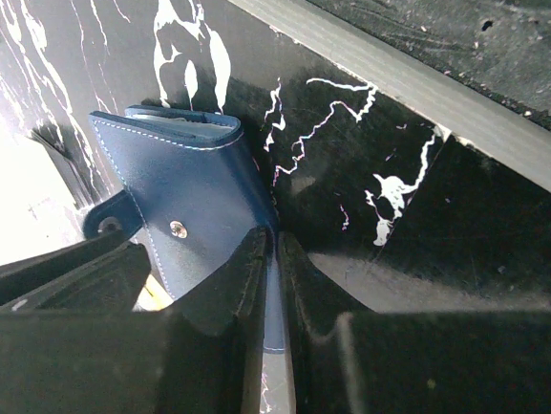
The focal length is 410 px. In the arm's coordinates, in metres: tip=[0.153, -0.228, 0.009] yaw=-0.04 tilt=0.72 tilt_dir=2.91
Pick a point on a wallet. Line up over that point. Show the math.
Wallet: at (192, 198)
Spot straight below the gripper: (279, 231)
Gap right in the picture ≈ -0.029 m
Gap up in the picture ≈ 0.009 m
Picture right, in the arm's axes = (cos(yaw), sin(yaw)) = (cos(-0.04), sin(-0.04)) = (0.999, -0.040)
Picture up, in the arm's axes = (-sin(yaw), cos(yaw)) = (0.040, 0.999)
Move = gap right × picture right + gap up × picture up = -0.029 × (0.999, -0.040) + 0.009 × (0.040, 0.999) = (-0.029, 0.010) m
Goal = tip + move = (0.153, -0.228) + (-0.029, 0.010) = (0.124, -0.218) m
Distance to move = √((-0.029)² + 0.010²) = 0.031 m
Lined up before the move (within 0.02 m)? 0.031 ≥ 0.02, so no
